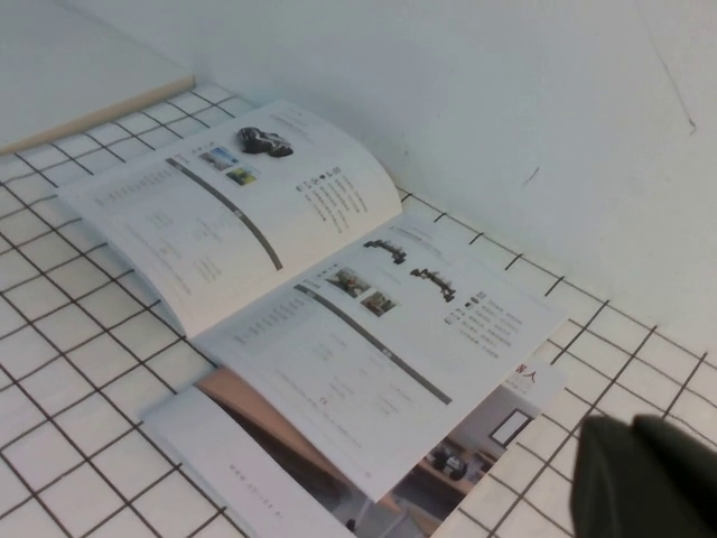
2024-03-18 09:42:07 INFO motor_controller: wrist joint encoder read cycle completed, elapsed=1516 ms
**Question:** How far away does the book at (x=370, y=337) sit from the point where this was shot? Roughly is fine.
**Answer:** 59 centimetres

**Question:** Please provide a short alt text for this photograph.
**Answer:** Printed booklets on a grid-patterned surface

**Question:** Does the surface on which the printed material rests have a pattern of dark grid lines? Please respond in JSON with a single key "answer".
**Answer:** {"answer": "yes"}

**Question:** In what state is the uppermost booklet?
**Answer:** Lying open

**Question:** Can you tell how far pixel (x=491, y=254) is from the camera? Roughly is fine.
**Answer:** 71 centimetres

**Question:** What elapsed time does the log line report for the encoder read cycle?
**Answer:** The log line reports an elapsed time of 1516 ms.

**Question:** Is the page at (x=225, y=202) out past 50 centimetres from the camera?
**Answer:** Yep

